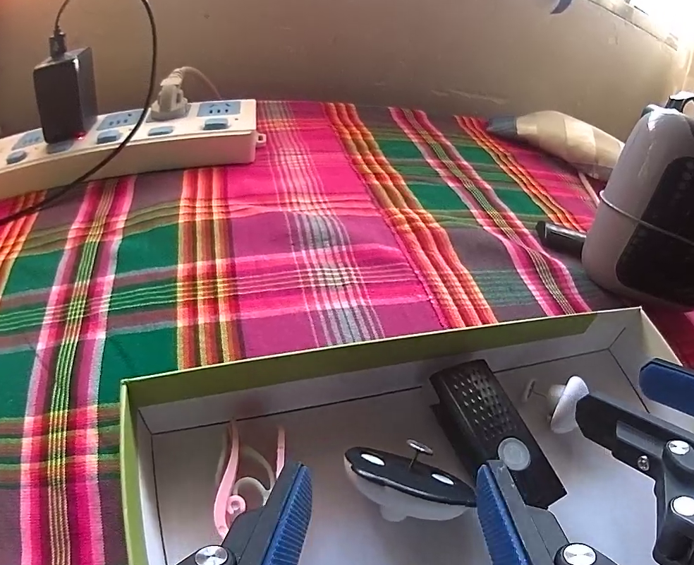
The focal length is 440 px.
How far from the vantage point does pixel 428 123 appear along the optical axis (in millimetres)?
417

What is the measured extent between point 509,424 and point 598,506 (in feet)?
0.201

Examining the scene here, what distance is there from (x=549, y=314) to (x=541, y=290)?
0.021 meters

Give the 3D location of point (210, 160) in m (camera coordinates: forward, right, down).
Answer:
(0.292, -0.097, -0.089)

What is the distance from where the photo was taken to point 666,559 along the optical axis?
0.067 meters

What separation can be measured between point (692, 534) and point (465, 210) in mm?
257

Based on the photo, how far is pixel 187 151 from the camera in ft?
0.932

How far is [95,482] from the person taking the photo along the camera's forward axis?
0.423ft

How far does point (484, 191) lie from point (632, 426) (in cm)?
24.3

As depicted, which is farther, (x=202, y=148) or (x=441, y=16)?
(x=441, y=16)

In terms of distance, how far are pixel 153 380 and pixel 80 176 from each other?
0.730ft

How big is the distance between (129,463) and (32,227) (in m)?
0.214

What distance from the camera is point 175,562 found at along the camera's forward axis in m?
0.111

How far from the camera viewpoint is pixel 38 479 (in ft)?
0.408

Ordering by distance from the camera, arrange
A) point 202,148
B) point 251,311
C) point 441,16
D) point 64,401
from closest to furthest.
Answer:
point 64,401
point 251,311
point 202,148
point 441,16

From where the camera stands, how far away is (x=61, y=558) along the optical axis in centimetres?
10.5

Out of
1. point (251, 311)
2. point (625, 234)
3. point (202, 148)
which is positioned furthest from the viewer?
point (202, 148)

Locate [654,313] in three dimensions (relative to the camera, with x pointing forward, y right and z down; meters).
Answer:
(0.248, 0.213, 0.013)

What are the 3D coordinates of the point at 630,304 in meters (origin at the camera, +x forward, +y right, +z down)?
(0.247, 0.189, 0.008)

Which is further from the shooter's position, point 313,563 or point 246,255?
point 246,255

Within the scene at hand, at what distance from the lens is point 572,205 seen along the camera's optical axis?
34.3 centimetres

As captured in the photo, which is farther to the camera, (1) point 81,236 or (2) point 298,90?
(2) point 298,90

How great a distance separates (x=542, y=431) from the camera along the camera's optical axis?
0.549 feet
